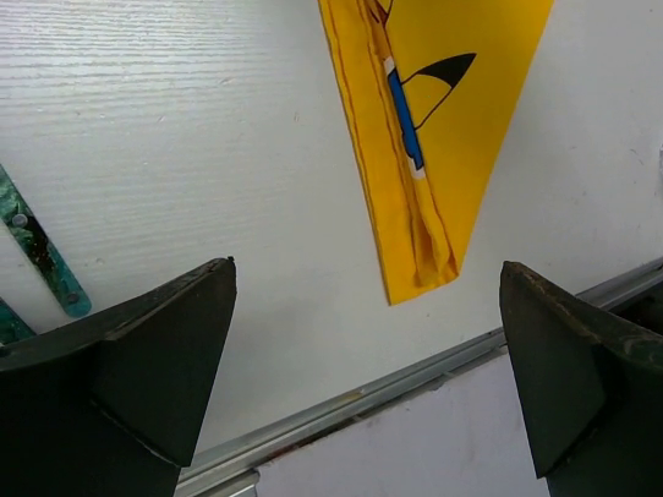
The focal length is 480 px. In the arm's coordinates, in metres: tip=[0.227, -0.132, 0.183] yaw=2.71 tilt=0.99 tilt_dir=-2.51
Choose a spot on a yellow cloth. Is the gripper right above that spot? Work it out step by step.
Yellow cloth: pixel (436, 5)
Going straight down, the gripper lands at: (206, 230)
Offset right in the picture ≈ 0.169 m
Offset up in the picture ≈ 0.164 m
Picture right, in the arm's axes = (cos(yaw), sin(yaw)) = (cos(2.71), sin(2.71)) = (-0.908, 0.418)
Picture up, in the arm's axes = (-sin(yaw), cos(yaw)) = (-0.418, -0.908)
Move = offset right × picture right + offset up × picture up = 0.169 × (-0.908, 0.418) + 0.164 × (-0.418, -0.908) = (-0.222, -0.078) m
Goal = tip + move = (0.227, -0.132) + (-0.222, -0.078) = (0.005, -0.210) m
Length of the move = √((-0.222)² + (-0.078)²) = 0.235 m
Lined up (within 0.02 m)? 0.235 ≥ 0.02, so no
